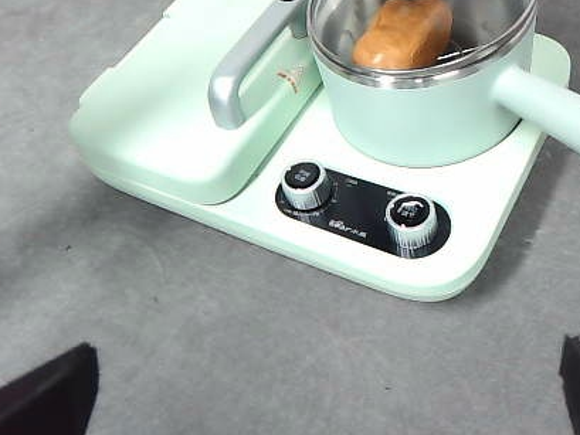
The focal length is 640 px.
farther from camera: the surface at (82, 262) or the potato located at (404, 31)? The surface at (82, 262).
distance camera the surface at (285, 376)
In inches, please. 17.7 inches.
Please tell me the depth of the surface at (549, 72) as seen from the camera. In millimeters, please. 485 millimeters.
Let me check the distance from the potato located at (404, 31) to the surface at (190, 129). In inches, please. 7.0 inches.
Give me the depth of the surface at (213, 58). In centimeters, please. 53.5 centimeters.
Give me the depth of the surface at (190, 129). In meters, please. 0.491 meters.
